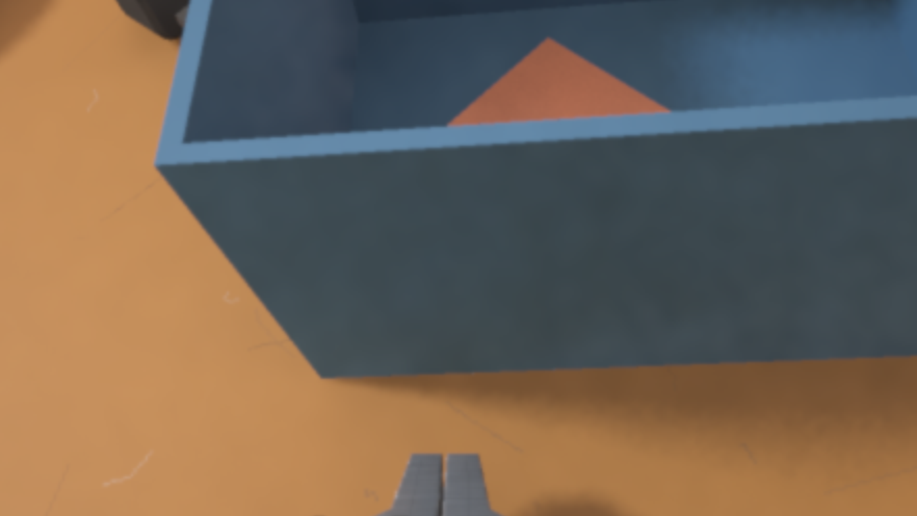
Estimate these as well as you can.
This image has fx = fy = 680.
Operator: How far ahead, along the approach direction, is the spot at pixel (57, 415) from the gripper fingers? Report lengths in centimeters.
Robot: About 3.5 centimeters
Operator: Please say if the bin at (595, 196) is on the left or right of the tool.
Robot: Right
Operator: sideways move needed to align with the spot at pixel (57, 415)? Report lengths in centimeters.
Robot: 10.6 centimeters to the left
